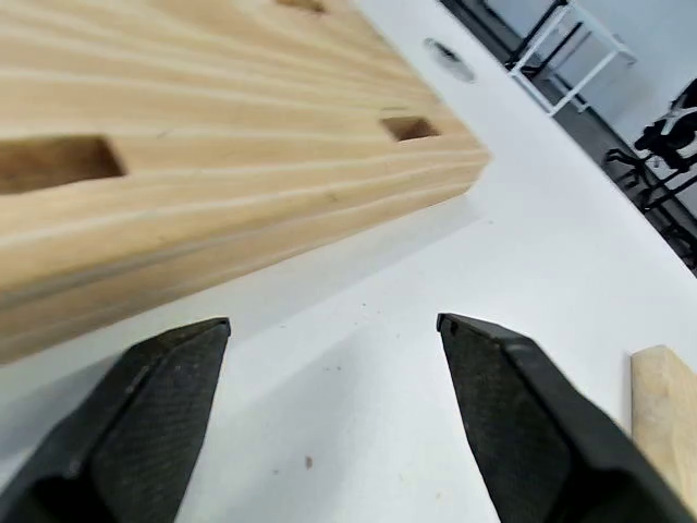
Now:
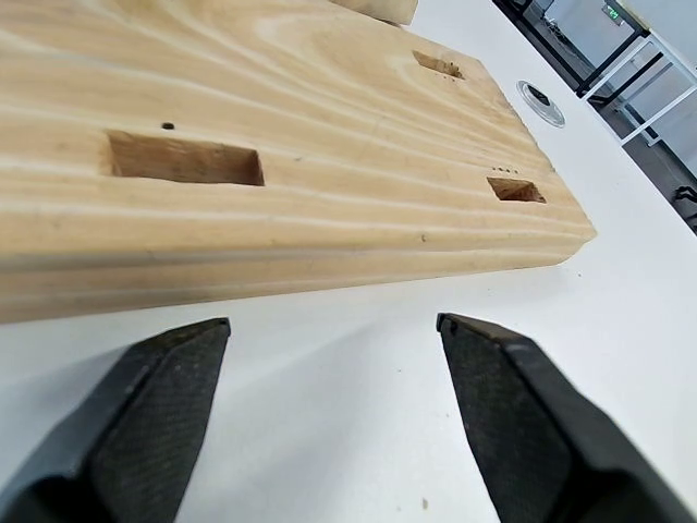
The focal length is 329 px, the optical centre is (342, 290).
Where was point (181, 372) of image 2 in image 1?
on the gripper
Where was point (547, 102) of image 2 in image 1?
[455, 59]
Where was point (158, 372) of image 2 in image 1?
on the gripper
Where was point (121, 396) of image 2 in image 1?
on the gripper
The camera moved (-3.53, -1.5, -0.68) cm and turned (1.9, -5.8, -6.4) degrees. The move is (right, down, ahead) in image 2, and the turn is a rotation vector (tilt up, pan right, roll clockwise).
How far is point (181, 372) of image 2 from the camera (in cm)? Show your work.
In image 1: it moves with the camera, so can't triangulate
Depth by eye ~ 7.2 cm
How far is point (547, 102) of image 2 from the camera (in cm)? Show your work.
In image 1: (455, 59)
Lens distortion: small
With the camera's turn undone = (455, 59) rotated by (-1.9, 5.8, 6.4) degrees = (516, 81)
Disparity in x = 516 - 547 = -31 px
Pixels from centre = 516 - 342 = 174 px
Depth = (focal length * move right - pixels from centre * move ahead) / disparity = (329 * (-3.53) - 174 * (-0.68)) / (-31) = (-1161.37 - (-118.32)) / (-31) = -1043.05 / (-31) = 33.6 cm
